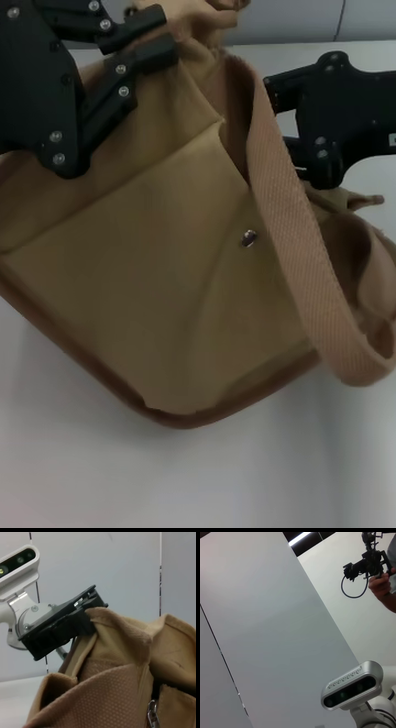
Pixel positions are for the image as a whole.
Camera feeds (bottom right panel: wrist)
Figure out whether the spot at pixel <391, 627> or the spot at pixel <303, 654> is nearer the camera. The spot at pixel <303, 654>.
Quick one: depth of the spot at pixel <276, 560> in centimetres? 91.7 cm.
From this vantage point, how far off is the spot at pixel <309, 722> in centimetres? 79.6 cm.
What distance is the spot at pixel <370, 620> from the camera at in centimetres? 268.5 cm.
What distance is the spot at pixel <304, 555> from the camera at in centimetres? 331.0 cm.
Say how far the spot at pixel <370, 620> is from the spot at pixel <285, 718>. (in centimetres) 206.7 cm.
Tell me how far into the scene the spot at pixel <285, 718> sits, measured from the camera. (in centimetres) 81.4 cm.
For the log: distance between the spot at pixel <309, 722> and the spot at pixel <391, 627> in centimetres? 198.6 cm.
